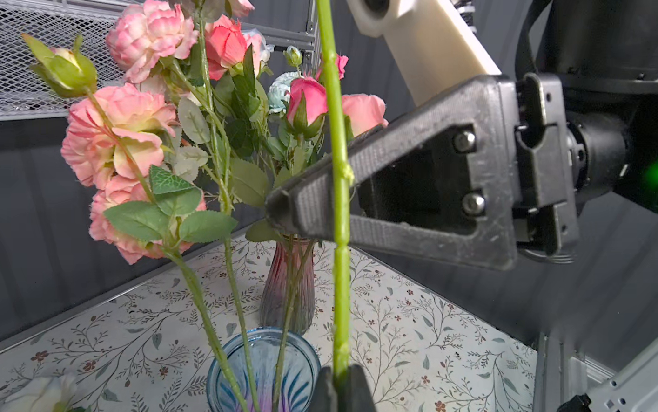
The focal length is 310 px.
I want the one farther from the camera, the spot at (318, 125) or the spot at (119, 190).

spot at (318, 125)

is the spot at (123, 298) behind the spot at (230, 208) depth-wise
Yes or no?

yes

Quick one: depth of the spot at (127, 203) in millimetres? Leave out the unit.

222

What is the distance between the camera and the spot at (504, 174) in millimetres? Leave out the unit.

108

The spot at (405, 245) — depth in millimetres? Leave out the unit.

107

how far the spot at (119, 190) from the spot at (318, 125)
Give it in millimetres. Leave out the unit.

186

